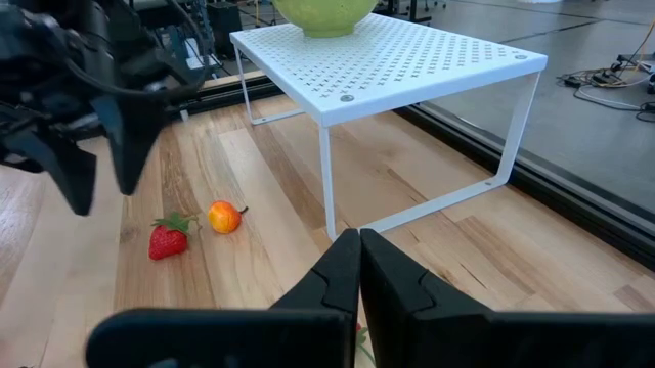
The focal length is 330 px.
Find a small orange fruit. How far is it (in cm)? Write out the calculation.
Location: (223, 217)
Endpoints: (208, 213), (241, 222)
Span in the image = √((241 − 208)² + (222 − 213)²) = 34 px
True span ≈ 3.3 cm
Distance from the camera = focal length × true span / span in the image = 330 × 3.3 / 34 = 32.0 cm
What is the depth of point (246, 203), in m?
0.371
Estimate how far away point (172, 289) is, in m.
0.281
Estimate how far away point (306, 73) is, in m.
0.293
